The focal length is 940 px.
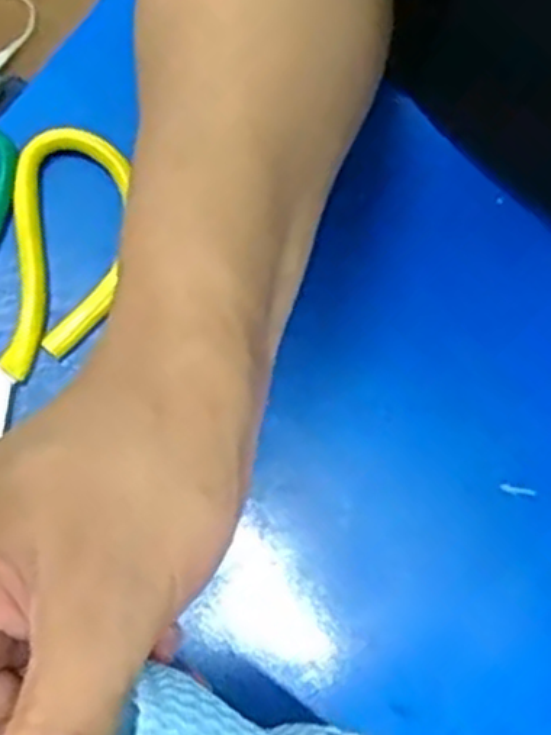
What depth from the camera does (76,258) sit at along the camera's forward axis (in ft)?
1.266

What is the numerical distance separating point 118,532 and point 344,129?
0.565 feet

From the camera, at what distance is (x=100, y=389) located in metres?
0.226

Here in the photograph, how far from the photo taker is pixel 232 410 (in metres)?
0.229

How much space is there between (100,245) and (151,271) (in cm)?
14.9

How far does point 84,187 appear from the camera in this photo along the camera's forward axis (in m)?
0.392

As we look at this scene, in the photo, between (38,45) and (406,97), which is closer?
(406,97)

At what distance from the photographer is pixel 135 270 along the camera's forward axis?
9.89 inches

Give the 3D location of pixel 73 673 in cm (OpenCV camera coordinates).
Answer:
(-4.0, 6.0, 19.5)

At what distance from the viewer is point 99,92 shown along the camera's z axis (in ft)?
1.314

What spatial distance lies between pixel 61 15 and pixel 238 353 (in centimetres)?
75.7

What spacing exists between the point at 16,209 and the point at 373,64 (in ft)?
0.517

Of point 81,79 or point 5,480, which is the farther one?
point 81,79

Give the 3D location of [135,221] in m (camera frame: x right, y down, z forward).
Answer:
(-0.039, -0.041, 0.258)

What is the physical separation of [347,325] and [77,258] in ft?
0.396

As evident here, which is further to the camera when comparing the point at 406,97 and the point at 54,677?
the point at 406,97

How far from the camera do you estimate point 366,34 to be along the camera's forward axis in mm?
329

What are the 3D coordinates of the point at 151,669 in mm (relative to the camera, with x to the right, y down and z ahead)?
(-26, 63, 208)

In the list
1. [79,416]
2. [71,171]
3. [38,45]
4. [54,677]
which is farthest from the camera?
[38,45]

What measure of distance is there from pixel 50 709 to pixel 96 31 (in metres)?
0.305

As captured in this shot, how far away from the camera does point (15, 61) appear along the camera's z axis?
85.2 centimetres

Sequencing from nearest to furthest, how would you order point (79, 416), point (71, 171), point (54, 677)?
point (54, 677)
point (79, 416)
point (71, 171)

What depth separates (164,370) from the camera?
226mm
